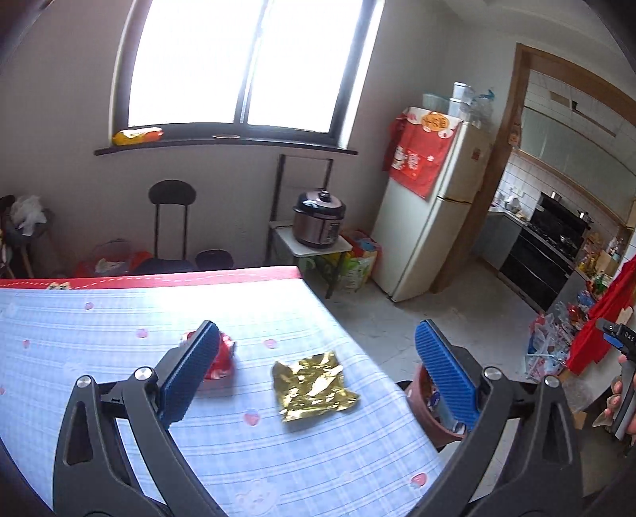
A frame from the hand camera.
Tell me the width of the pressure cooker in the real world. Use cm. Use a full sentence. Width-wise, the pressure cooker comes in at 24.9 cm.
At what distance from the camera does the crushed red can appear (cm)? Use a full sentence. The depth of the crushed red can is 34.4 cm.
